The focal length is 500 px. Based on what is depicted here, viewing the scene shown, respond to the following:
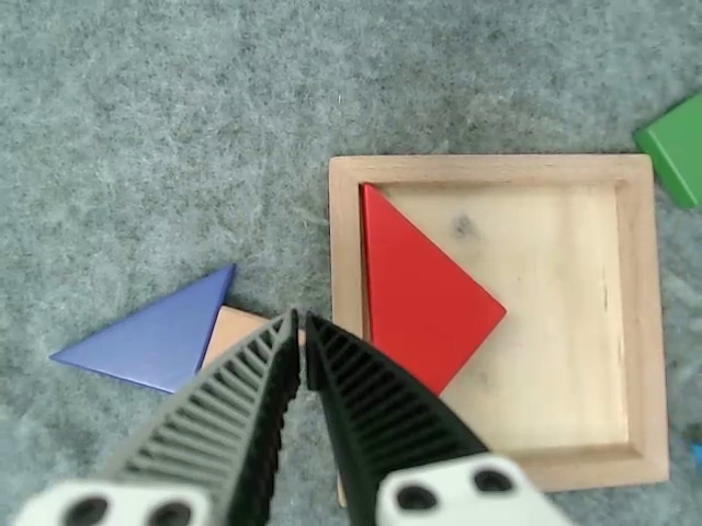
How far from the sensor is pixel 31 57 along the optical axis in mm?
156

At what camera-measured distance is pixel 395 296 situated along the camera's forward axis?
0.15 metres

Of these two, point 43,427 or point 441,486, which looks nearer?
point 441,486

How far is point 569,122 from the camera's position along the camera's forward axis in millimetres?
167

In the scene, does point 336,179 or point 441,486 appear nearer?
point 441,486

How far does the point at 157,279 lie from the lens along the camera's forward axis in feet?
0.52

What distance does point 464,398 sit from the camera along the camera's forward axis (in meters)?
0.16

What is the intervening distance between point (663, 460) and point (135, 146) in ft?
0.65

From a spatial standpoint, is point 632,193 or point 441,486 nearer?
point 441,486

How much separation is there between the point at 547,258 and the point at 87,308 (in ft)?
0.49

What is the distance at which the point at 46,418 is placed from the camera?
0.508 feet

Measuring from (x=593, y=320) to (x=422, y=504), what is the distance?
4.63 inches

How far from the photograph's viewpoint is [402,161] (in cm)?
15.8

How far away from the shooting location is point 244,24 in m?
0.16

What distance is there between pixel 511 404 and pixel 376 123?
0.336ft

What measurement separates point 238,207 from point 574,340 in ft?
0.39

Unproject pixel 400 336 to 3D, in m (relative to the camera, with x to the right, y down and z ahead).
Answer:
(0.019, 0.025, 0.155)

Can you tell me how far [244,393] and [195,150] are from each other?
9.2 centimetres

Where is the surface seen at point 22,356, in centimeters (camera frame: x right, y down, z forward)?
(-9.8, 3.0, 15.5)

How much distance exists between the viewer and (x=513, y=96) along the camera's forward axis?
16.7 centimetres

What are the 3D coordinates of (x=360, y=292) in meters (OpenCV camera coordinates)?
(0.006, 0.011, 0.156)
